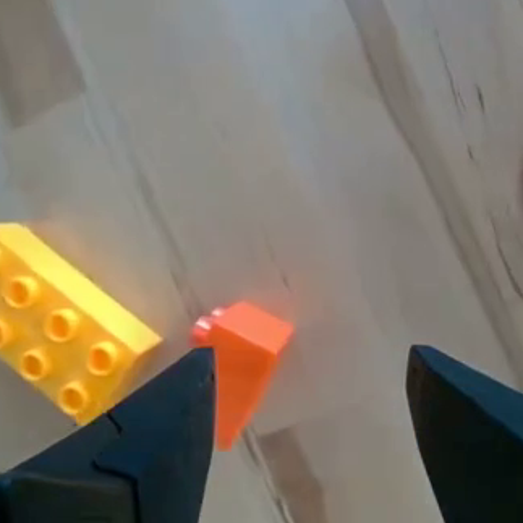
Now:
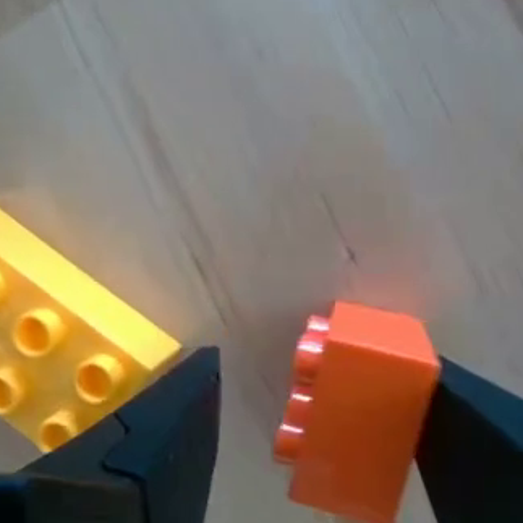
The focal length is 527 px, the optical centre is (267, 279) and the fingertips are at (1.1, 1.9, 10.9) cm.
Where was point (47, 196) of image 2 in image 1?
[69, 225]
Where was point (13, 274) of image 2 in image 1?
[45, 284]
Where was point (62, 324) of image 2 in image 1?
[78, 320]
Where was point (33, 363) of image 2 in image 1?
[57, 346]
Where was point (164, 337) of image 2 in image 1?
[148, 331]
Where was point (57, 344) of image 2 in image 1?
[74, 333]
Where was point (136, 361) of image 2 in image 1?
[128, 347]
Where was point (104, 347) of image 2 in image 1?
[106, 336]
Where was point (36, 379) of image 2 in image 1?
[59, 357]
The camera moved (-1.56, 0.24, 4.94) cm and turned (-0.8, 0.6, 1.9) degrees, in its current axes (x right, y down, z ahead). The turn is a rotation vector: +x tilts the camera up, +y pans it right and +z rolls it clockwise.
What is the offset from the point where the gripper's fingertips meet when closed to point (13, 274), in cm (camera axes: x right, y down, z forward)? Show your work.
In image 1: (45, 284)
Lens distortion: small
With the camera's turn undone = (45, 284) rotated by (0.8, -0.6, -1.9) degrees = (39, 284)
Disparity in x = 39 - 13 = 26 px
Pixels from centre = 39 - 267 = -228 px
Depth = (focal length · move right - pixels from centre · move ahead) / disparity = (527 · (-1.56) - (-228) · 4.94) / 26 = (-822.12 - (-1126.32)) / 26 = 304.2 / 26 = 11.7 cm
Right of the camera = (x - centre x) · depth / focal length = (13 - 267) · 11.7 / 527 = -5.6 cm
Down from the camera = (y - centre y) · depth / focal length = (274 - 279) · 11.7 / 527 = -0.1 cm
From the fingertips = (right, down, depth) - fingertips = (-5.6, -0.1, 11.7) - (1.1, 1.9, 10.9) = (-6.7, -2.0, 0.8) cm
Would the fingertips close on that exact spot? no
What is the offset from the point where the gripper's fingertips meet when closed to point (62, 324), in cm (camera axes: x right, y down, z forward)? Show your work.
In image 1: (78, 320)
Lens distortion: small, but there's too little parallax to triangulate reliably
Depth by eye ≈ 10.9 cm
Right of the camera = (x - centre x) · depth / focal length = (62 - 267) · 10.9 / 527 = -4.2 cm
Down from the camera = (y - centre y) · depth / focal length = (324 - 279) · 10.9 / 527 = 0.9 cm
From the fingertips = (right, down, depth) - fingertips = (-4.2, 0.9, 10.9) - (1.1, 1.9, 10.9) = (-5.3, -1.0, 0.0) cm
Would the fingertips close on that exact spot? no
